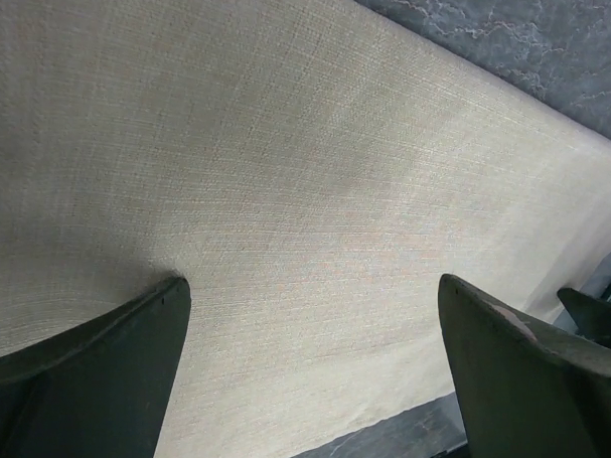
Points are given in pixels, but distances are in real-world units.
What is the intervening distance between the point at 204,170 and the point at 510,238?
0.22 meters

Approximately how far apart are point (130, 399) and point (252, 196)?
7.1 cm

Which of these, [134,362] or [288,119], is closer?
[134,362]

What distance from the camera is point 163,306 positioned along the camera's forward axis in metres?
0.12

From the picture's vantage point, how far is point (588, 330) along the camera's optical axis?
1.344 feet

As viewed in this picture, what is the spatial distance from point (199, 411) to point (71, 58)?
0.507 feet

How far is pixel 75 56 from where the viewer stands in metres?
0.10

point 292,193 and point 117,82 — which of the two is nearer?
point 117,82

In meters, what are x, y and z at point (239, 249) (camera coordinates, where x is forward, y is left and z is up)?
(0.157, 0.024, -0.007)

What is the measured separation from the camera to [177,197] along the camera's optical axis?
0.13 meters

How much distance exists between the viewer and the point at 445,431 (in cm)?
48.3

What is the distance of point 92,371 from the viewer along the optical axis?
3.37 inches

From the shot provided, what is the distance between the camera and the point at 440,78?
0.16m

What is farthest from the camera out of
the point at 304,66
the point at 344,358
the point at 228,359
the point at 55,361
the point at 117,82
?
the point at 344,358

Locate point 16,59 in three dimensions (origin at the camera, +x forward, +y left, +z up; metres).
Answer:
(0.092, 0.061, 0.036)

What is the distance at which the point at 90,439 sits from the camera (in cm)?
8.5

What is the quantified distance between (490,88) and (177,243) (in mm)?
141

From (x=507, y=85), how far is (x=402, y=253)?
90 millimetres

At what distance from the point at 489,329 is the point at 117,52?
0.357ft

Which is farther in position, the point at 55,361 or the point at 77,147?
the point at 77,147

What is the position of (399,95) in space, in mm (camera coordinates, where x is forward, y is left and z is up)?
(155, -34, 48)

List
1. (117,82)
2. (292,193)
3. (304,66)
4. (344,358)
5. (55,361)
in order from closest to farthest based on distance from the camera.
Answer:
(55,361) < (117,82) < (304,66) < (292,193) < (344,358)

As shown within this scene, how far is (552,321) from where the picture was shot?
1.520 feet
